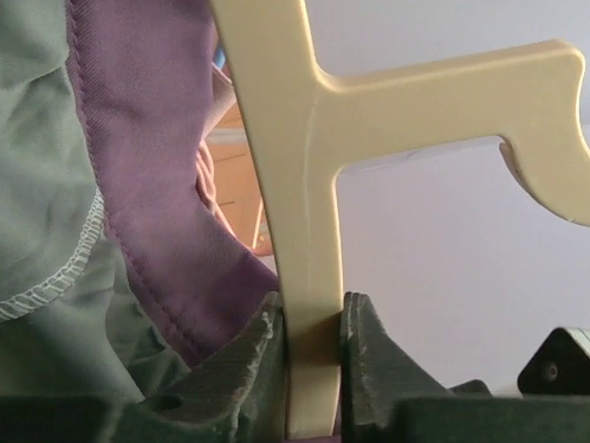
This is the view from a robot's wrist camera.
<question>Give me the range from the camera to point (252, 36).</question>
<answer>Approx. 3.4in</answer>
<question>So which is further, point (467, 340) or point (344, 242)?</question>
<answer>Point (344, 242)</answer>
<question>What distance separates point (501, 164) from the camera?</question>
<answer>Approx. 35.7in</answer>
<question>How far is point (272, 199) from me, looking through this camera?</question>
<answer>Approx. 4.0in</answer>
